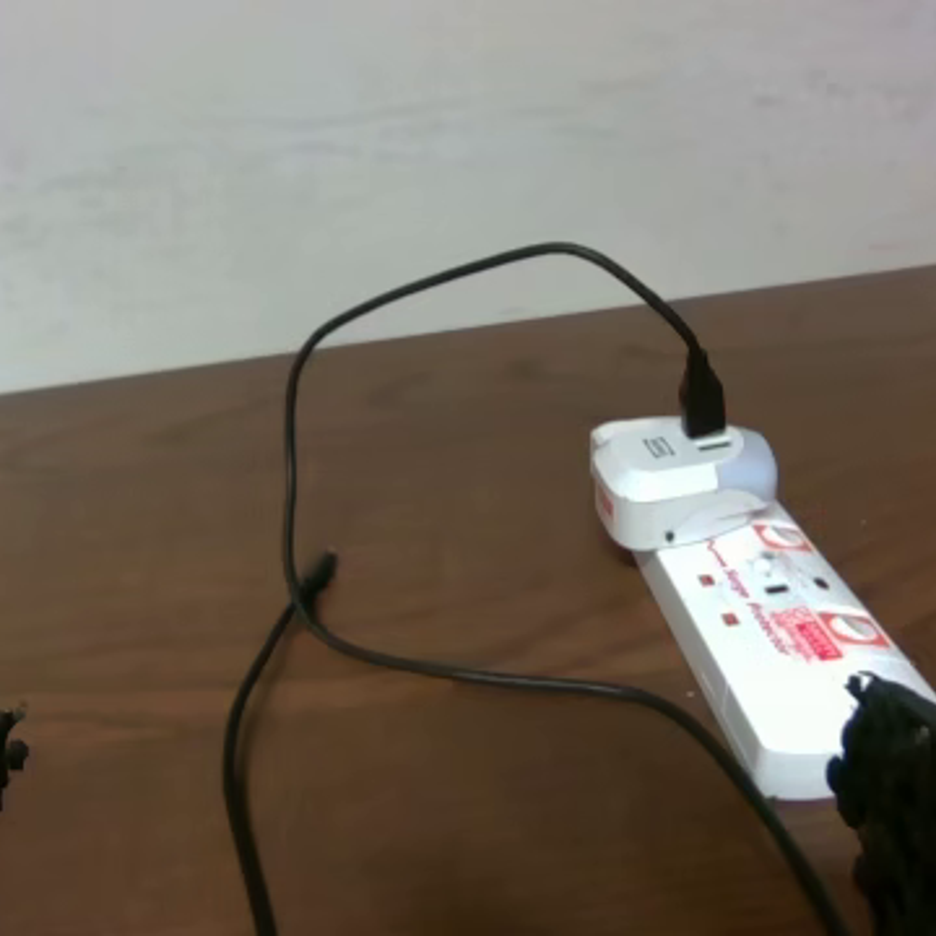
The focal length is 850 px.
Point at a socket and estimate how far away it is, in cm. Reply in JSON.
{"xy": [763, 612], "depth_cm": 29.1}
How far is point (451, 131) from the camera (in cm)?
53.3
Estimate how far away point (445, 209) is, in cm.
55.7
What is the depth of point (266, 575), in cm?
39.5
